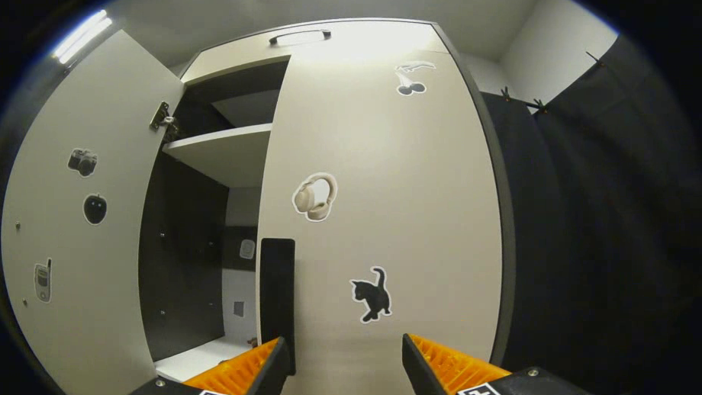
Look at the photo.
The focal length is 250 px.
<question>Tell me how far into the scene the spot at pixel <378, 182> sits, measured from the camera.</question>
<answer>23.0 centimeters.</answer>
<question>I'd like the distance from the camera to the spot at pixel <362, 189>.</question>
<answer>22.9 centimeters.</answer>
<question>What's the range from the camera to the spot at pixel <325, 261>?</question>
<answer>20.9 centimeters.</answer>
<question>Identify the one closer to the camera: the spot at pixel <202, 295> or the spot at pixel <452, 114>.</question>
<answer>The spot at pixel <452, 114>.</answer>
<question>What depth would a depth sensor at the camera report for the spot at pixel <177, 374>?</question>
<answer>20.6 centimeters.</answer>
<question>Can you tell how far the spot at pixel <348, 242> is from the camera?</question>
<answer>21.3 centimeters.</answer>
